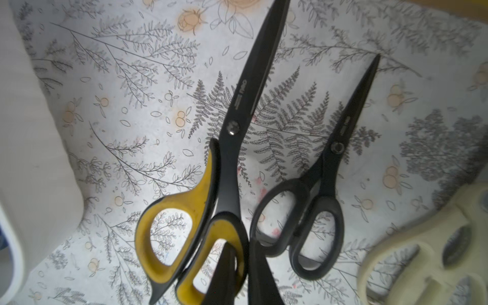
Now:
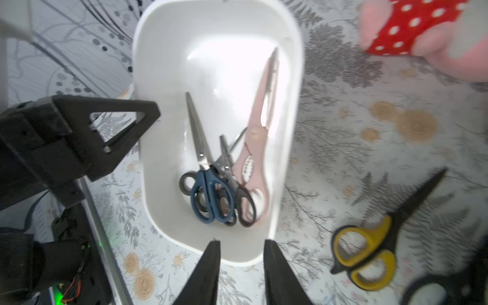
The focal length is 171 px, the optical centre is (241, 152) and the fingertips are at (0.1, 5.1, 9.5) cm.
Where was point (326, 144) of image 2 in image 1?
[138, 60]
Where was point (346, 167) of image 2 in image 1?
[171, 85]
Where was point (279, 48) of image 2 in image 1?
out of view
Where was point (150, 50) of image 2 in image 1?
out of view
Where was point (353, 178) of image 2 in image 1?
[182, 98]
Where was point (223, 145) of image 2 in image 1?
out of view
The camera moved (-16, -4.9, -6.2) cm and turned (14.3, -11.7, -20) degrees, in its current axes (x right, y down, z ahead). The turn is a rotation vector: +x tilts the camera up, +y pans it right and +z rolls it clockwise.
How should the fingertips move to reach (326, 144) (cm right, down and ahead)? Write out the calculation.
Same point in image 1: (138, 60)
Lens distortion: small
Without the rotation = (138, 60) rotated by (-14.3, 11.7, 20) degrees = (212, 95)
Parallax in x = 212 − 326 = -114 px
Pixels from centre = 212 − 241 = -29 px
Depth = (focal length × move right − pixels from centre × move ahead) ÷ parallax = (171 × (-16) − (-29) × (-6.2)) ÷ (-114) = (-2736 − 179.8) ÷ (-114) = -2915.8 ÷ (-114) = 25.6 cm
Right of the camera = (x − centre x) × depth ÷ focal length = (326 − 241) × 25.6 ÷ 171 = 12.7 cm
Down from the camera = (y − centre y) × depth ÷ focal length = (144 − 152) × 25.6 ÷ 171 = -1.2 cm
From the fingertips = (right, down, depth) − fingertips = (12.7, -1.2, 25.6) − (0.1, 5.1, 9.5) = (12.6, -6.3, 16.1) cm
If I closed now, would that point be between the fingertips? no
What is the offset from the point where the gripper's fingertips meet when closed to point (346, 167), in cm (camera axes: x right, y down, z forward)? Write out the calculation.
Same point in image 1: (171, 85)
Lens distortion: small
Without the rotation = (171, 85) rotated by (-14.3, 11.7, 20) degrees = (229, 120)
Parallax in x = 229 − 346 = -117 px
Pixels from centre = 229 − 241 = -12 px
Depth = (focal length × move right − pixels from centre × move ahead) ÷ parallax = (171 × (-16) − (-12) × (-6.2)) ÷ (-117) = (-2736 − 74.4) ÷ (-117) = -2810.4 ÷ (-117) = 24.0 cm
Right of the camera = (x − centre x) × depth ÷ focal length = (346 − 241) × 24.0 ÷ 171 = 14.7 cm
Down from the camera = (y − centre y) × depth ÷ focal length = (167 − 152) × 24.0 ÷ 171 = 2.1 cm
From the fingertips = (right, down, depth) − fingertips = (14.7, 2.1, 24.0) − (0.1, 5.1, 9.5) = (14.6, -3.0, 14.5) cm
If I closed now, would that point be between the fingertips? no
